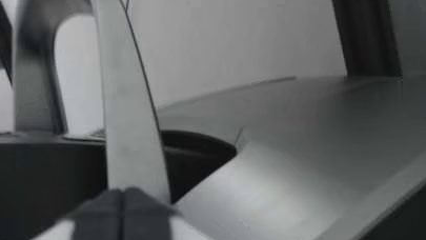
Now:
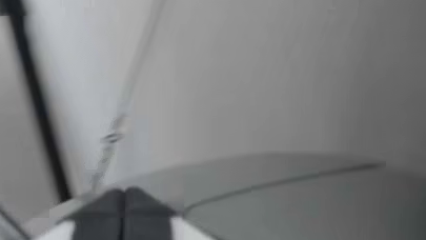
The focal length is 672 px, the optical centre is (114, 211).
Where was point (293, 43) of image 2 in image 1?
[224, 23]
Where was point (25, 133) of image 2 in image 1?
hidden
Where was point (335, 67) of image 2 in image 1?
[256, 33]
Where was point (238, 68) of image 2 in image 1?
[188, 59]
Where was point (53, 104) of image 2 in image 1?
hidden
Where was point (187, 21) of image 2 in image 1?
[144, 32]
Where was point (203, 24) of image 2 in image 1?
[156, 30]
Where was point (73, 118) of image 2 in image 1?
hidden
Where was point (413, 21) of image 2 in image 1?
out of view
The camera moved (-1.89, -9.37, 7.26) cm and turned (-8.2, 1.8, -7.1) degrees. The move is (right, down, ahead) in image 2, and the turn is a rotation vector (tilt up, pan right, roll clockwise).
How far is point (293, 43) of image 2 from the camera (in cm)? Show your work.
In image 1: (224, 23)
Lens distortion: small
With the camera's turn undone = (224, 23) rotated by (8.2, -1.8, 7.1) degrees = (237, -69)
Shift in y = -69 - 43 = -112 px
Pixels from centre = -69 - 211 = -280 px
Depth = (focal length · move down - pixels from centre · move ahead) / shift = (672 · (-9.37) - (-280) · 7.26) / (-112) = (-6296.64 - (-2032.8)) / (-112) = -4263.84 / (-112) = 38.1 cm
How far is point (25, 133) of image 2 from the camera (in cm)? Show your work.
In image 1: hidden, so can't triangulate
Estimated depth ≈ 80.8 cm
